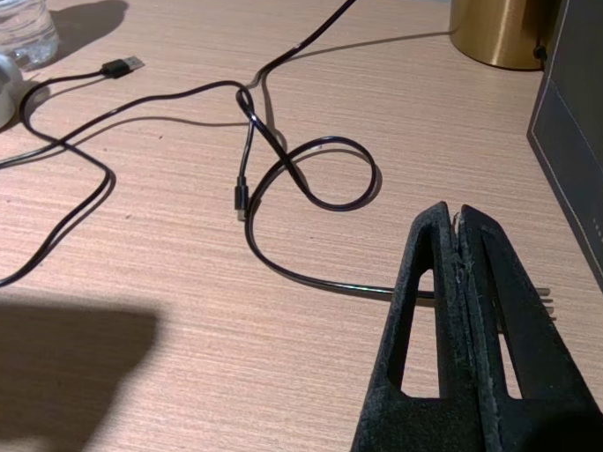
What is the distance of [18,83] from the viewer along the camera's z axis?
499mm

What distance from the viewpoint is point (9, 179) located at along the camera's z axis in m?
0.44

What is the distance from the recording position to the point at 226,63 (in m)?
0.53

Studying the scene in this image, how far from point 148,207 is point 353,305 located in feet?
0.54

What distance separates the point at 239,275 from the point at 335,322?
71mm

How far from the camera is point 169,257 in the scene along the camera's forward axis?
38.2cm

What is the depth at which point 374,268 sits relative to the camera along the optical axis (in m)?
0.36

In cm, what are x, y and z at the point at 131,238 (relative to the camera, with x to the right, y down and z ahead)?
(-10.8, 0.9, 39.5)

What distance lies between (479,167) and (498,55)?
0.14 metres

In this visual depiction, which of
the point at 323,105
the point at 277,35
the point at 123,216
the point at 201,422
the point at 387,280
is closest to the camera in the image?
the point at 201,422

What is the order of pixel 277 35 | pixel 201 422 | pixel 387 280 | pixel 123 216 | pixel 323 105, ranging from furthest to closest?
pixel 277 35
pixel 323 105
pixel 123 216
pixel 387 280
pixel 201 422

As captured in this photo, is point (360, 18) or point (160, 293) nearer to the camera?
point (160, 293)

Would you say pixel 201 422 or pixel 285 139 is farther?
pixel 285 139

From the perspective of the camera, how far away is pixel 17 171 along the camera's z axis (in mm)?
448

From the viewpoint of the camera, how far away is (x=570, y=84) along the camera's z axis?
35.7 cm

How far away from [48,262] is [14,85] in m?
0.18

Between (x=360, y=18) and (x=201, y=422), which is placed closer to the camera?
(x=201, y=422)

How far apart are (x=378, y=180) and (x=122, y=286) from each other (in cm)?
18.5

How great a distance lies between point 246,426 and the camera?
296 mm

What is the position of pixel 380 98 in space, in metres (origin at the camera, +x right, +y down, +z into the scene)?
(0.068, -0.110, 0.488)

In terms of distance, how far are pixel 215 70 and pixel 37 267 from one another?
0.763ft

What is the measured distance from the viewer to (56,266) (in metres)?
0.38

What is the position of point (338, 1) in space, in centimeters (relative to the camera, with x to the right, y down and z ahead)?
(4.1, -23.7, 60.9)
